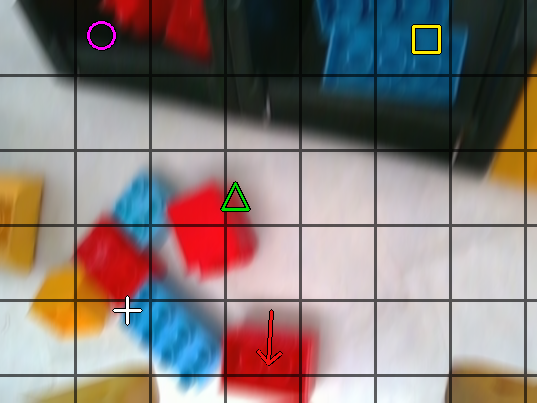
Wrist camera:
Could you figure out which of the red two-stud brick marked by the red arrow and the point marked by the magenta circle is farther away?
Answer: Farther: the point marked by the magenta circle
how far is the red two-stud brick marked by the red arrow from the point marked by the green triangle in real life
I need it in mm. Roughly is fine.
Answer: 93 mm or so.
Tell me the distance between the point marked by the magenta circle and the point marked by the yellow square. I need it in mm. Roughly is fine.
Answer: I get 190 mm.
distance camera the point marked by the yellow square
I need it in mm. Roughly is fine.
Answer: Close to 203 mm.
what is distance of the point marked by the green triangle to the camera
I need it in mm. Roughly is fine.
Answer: Roughly 249 mm.
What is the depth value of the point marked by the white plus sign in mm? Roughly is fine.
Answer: Estimated at 249 mm.
